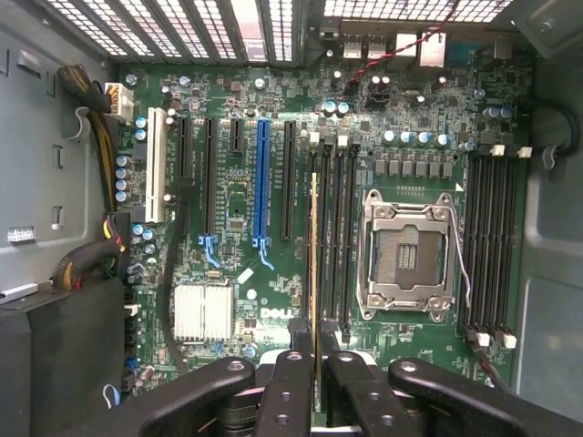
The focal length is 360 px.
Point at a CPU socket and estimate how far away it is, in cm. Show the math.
Location: (410, 254)
Opposite edges: (404, 309), (408, 204)
Apparent size = sqrt((408 - 404)^2 + (309 - 204)^2) = 105 px
Real size: about 8.2 cm
Distance from the camera = focal length * real size / apparent size = 360 * 8.2 / 105 = 28.1 cm
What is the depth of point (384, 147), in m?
0.278
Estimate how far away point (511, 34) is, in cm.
24.6
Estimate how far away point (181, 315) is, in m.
0.280
